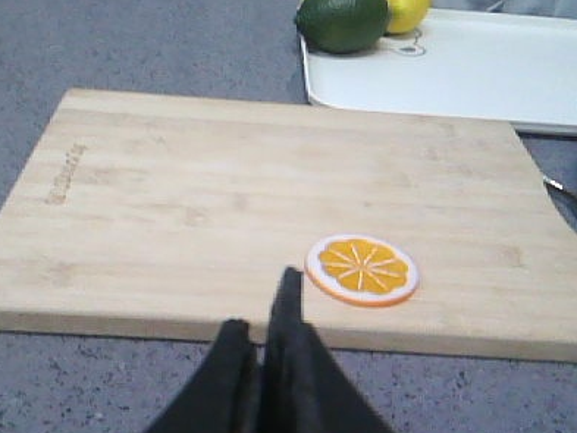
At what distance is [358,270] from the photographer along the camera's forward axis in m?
0.369

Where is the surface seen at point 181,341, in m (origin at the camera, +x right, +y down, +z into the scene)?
(-0.051, 0.059, 0.343)

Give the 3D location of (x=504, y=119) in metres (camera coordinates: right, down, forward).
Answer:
(0.163, -0.073, 0.550)

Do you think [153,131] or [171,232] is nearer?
[171,232]

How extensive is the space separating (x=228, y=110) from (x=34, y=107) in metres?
0.144

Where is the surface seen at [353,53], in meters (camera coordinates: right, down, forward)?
(0.061, -0.153, 0.678)

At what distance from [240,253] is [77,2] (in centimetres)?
46.7

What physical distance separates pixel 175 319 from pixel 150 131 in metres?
0.181

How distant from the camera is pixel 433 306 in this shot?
1.179 ft

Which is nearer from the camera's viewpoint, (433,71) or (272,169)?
(272,169)

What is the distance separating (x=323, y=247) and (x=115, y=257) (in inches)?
4.28

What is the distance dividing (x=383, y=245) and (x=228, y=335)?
278 mm

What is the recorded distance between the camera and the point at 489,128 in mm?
534

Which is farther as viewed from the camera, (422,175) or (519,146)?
(519,146)

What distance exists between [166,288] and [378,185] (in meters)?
0.162

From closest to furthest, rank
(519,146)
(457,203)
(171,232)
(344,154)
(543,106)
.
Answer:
(171,232) → (457,203) → (344,154) → (519,146) → (543,106)

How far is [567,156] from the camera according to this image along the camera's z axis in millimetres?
546

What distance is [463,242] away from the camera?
1.338 ft

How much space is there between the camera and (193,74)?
0.607m

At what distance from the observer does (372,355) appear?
348 millimetres

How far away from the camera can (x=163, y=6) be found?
74.7 centimetres

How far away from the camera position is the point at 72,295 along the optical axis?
33.9 cm

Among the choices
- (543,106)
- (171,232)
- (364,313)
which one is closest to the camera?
(364,313)
